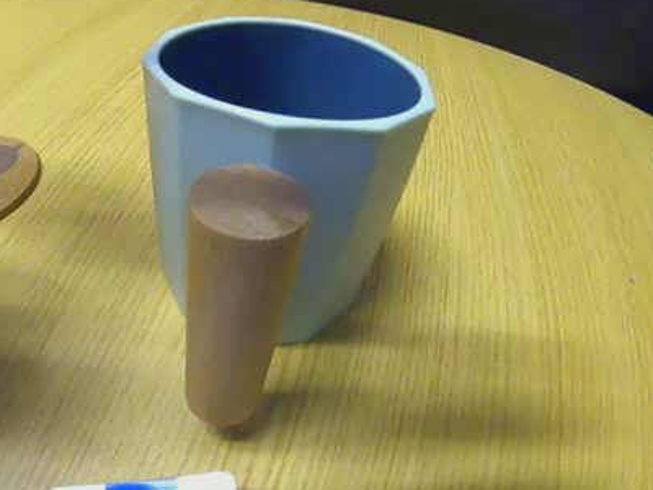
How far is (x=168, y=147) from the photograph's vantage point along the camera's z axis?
0.135m

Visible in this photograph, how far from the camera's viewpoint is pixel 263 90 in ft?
0.615

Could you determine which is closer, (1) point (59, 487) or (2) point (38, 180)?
(1) point (59, 487)

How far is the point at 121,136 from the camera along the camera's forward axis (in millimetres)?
263

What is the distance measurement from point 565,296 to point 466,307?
0.206 feet

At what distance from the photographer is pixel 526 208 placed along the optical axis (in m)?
0.279

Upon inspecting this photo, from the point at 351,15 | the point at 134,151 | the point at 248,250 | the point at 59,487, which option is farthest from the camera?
the point at 351,15

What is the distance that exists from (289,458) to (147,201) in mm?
143

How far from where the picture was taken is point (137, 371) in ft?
0.536

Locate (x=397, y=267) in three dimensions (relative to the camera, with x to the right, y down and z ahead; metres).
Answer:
(0.030, 0.009, 0.221)

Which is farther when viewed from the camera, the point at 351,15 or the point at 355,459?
the point at 351,15

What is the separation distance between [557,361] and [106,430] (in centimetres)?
18.2

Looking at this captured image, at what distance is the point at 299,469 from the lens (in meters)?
0.149

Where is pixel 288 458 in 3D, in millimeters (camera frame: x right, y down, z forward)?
(-9, 74, 151)

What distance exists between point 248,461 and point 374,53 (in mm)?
154

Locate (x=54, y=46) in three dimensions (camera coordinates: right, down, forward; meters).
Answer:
(-0.193, -0.194, 0.354)

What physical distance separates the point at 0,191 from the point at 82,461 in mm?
155

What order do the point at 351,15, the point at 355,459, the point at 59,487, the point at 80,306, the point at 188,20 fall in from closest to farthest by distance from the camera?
the point at 59,487
the point at 355,459
the point at 80,306
the point at 188,20
the point at 351,15

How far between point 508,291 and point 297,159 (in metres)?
0.143

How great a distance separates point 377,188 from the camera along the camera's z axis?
5.59 inches

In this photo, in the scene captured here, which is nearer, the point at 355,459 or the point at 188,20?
the point at 355,459

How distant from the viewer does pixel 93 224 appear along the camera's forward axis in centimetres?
21.2

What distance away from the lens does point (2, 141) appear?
24.5 cm
